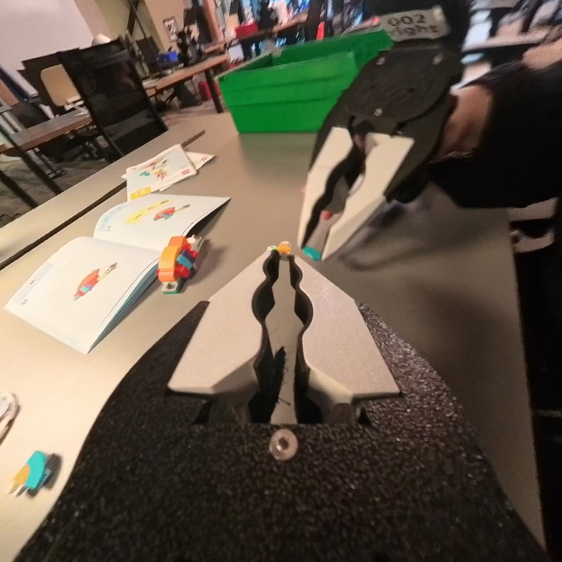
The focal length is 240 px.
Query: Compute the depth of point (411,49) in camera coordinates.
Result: 0.167 m
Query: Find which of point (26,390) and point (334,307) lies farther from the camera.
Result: Point (26,390)
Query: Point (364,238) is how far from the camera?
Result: 0.236 m
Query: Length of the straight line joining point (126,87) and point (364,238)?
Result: 2.274 m
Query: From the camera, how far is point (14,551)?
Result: 0.129 m
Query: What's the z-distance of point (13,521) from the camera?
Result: 0.139 m
